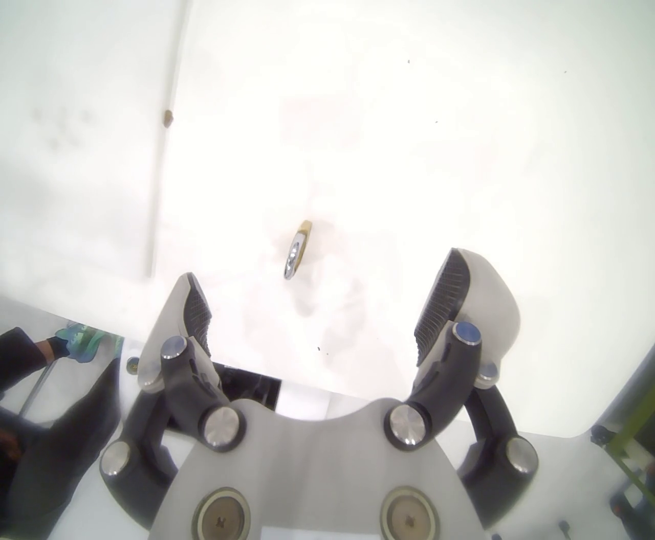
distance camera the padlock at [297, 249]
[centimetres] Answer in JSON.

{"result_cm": 21.1}

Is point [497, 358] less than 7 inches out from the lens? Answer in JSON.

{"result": true}

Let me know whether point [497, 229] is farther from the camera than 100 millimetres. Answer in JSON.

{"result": true}

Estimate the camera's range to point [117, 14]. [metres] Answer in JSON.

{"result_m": 0.180}

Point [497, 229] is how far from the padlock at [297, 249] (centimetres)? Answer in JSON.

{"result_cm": 18.5}

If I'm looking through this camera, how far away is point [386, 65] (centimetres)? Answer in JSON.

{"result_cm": 18.8}

